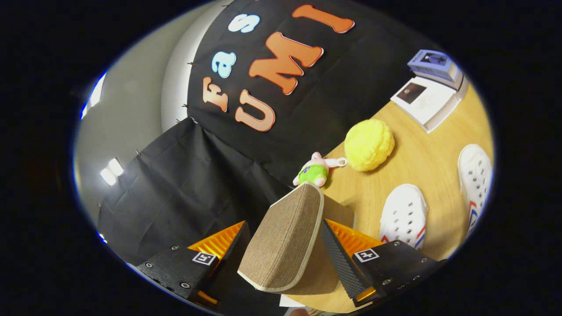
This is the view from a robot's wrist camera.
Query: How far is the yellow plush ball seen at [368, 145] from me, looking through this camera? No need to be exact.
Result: Around 30 centimetres.
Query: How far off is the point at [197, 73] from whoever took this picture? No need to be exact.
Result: Around 78 centimetres.
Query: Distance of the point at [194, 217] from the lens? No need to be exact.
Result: Around 78 centimetres.
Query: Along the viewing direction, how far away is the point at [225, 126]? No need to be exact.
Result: Around 108 centimetres.
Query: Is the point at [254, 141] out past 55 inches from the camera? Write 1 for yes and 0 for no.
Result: 0
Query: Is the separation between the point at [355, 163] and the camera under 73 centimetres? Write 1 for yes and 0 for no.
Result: 1
